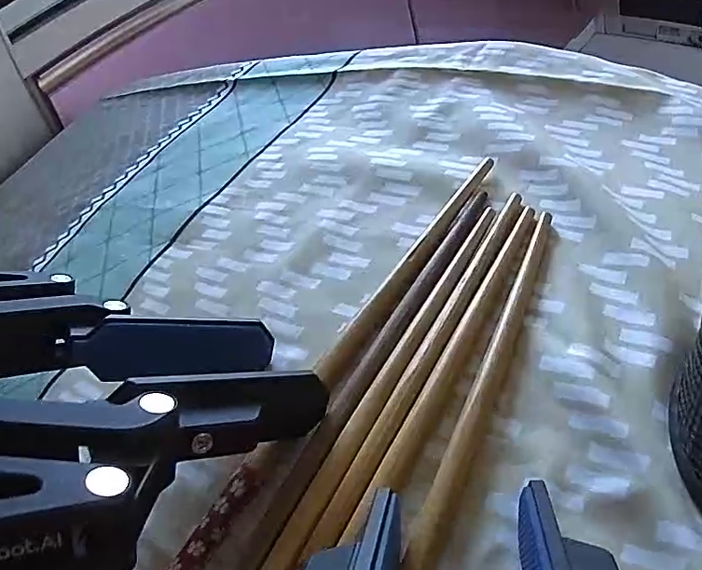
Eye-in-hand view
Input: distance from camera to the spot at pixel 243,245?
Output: ~22.7 centimeters
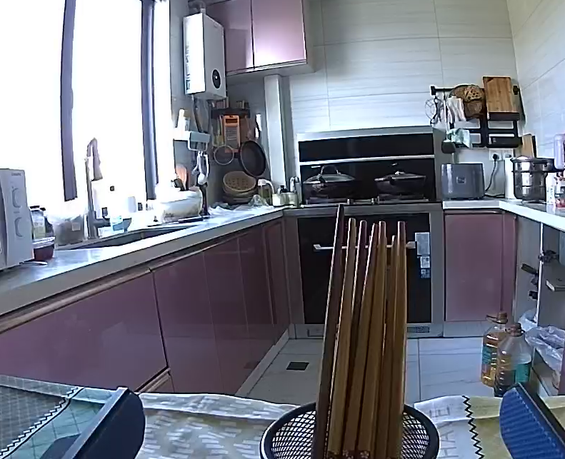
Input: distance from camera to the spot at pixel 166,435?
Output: ~37.0 centimeters
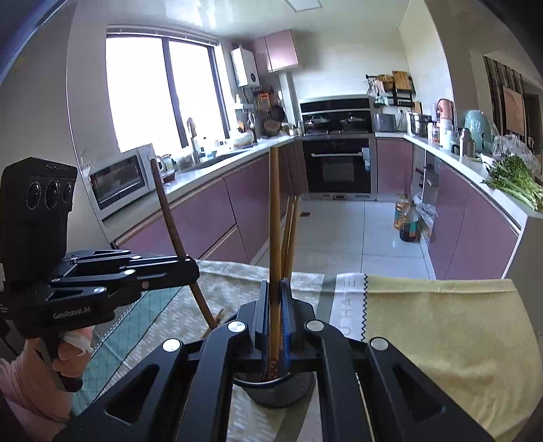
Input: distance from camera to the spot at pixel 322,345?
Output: ~6.8 centimeters
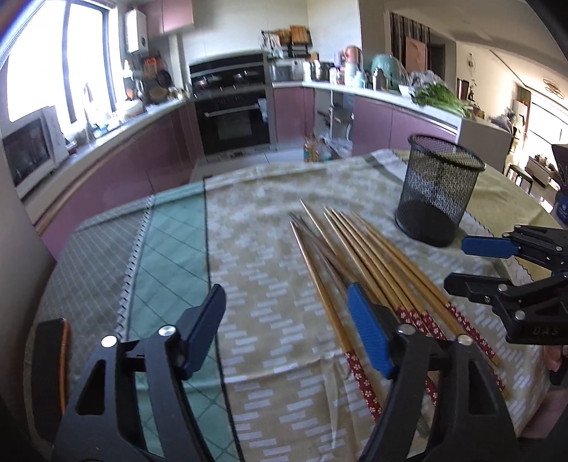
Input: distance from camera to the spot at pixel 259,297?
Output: ~16.8 centimeters
